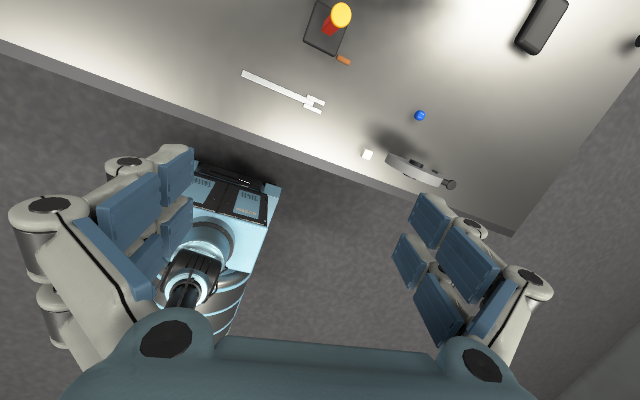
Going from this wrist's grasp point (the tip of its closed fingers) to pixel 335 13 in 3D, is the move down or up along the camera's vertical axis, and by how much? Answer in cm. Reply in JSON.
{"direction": "up", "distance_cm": 35.5}

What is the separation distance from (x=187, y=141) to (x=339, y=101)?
101.6 cm

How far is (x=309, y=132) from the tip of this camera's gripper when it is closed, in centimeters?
64.0

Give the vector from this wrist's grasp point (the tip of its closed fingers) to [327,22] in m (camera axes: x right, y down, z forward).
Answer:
(0.024, -0.379, 0.406)

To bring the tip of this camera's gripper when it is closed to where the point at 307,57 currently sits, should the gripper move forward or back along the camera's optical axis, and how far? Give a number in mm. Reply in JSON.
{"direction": "forward", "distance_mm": 529}

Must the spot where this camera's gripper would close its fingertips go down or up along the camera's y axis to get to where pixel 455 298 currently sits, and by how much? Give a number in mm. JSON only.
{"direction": "down", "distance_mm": 39}

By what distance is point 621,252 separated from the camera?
236.3 centimetres

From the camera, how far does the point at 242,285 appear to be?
113.3 cm

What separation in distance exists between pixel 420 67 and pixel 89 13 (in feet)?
2.626

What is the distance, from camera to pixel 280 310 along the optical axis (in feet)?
6.554

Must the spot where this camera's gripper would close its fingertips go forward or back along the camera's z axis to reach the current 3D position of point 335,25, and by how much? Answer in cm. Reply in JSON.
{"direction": "forward", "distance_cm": 35.6}

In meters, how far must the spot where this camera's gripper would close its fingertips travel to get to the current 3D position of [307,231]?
1.618

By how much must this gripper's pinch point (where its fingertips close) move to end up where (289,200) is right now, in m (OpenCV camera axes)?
(-0.182, -0.002, 1.491)

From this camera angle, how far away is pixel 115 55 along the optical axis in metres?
0.613

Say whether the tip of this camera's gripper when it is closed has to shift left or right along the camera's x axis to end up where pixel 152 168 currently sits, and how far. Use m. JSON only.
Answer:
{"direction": "left", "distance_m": 0.056}

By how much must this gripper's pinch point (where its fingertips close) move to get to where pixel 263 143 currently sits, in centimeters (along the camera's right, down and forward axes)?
(-15.3, -16.6, 60.0)

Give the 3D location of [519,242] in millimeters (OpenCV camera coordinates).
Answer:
(1598, 340, 2108)

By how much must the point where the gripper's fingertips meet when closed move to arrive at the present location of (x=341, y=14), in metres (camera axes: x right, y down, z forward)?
(0.049, -0.355, 0.348)

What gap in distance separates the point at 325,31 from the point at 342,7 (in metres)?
0.119

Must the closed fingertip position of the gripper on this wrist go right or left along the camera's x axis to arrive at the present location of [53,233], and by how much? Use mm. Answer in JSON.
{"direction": "left", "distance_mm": 58}
